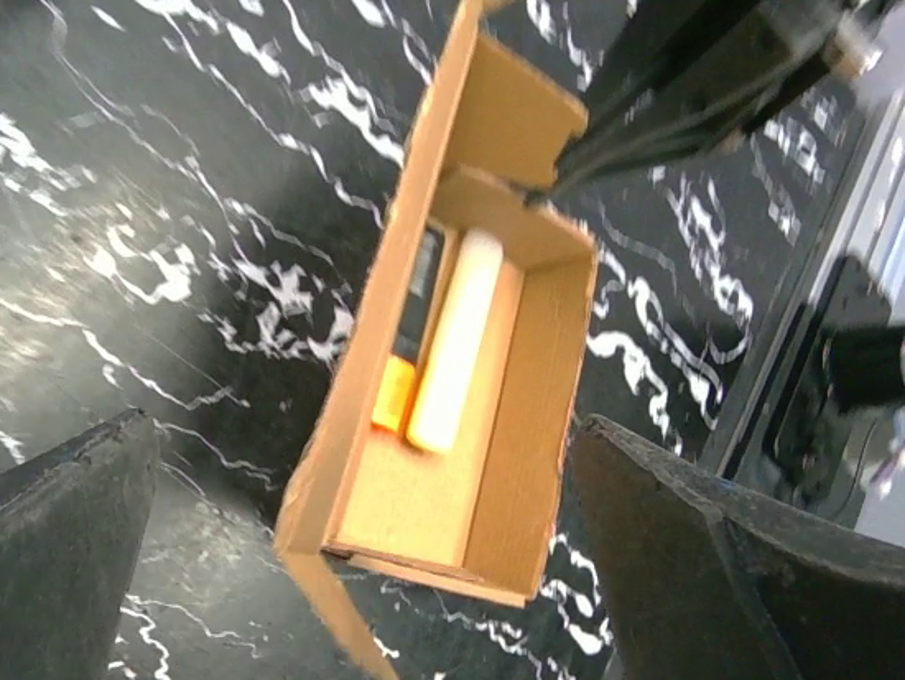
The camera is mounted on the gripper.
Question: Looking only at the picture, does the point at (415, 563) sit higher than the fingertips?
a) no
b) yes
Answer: a) no

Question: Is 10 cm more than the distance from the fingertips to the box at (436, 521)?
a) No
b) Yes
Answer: a) No

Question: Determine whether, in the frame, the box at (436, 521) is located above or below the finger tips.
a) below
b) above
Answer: a) below

